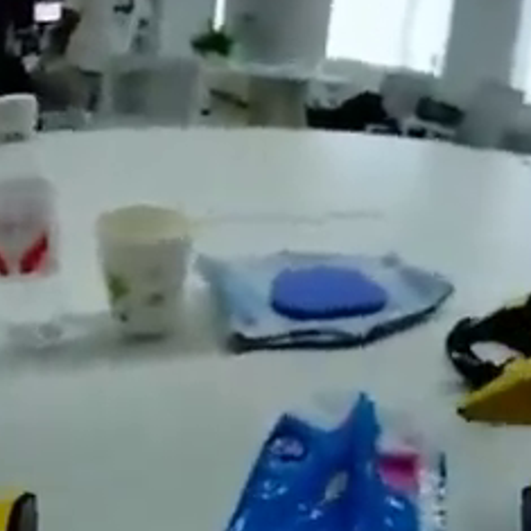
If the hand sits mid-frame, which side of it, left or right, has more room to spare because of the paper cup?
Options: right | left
right
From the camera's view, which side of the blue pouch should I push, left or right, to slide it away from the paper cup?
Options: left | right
left
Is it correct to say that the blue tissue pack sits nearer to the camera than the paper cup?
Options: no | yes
yes
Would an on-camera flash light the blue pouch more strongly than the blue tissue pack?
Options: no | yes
no
